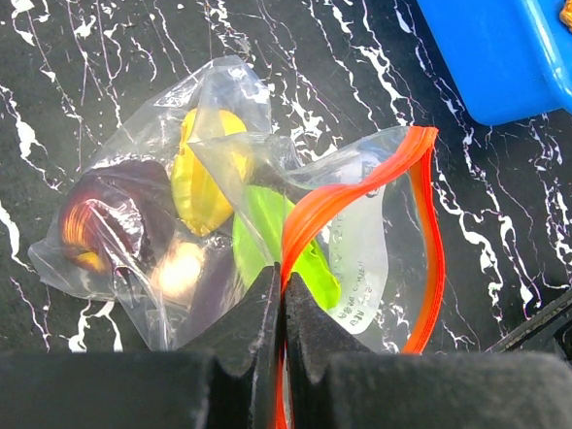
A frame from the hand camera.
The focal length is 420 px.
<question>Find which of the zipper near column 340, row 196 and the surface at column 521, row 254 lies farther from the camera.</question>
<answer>the surface at column 521, row 254</answer>
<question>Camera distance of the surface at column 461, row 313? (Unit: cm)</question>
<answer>40.8 centimeters</answer>
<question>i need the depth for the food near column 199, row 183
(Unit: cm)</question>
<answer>31.5 centimeters</answer>
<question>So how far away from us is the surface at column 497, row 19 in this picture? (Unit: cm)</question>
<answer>35.7 centimeters</answer>
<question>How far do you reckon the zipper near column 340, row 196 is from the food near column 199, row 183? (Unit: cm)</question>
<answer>19.5 centimeters</answer>
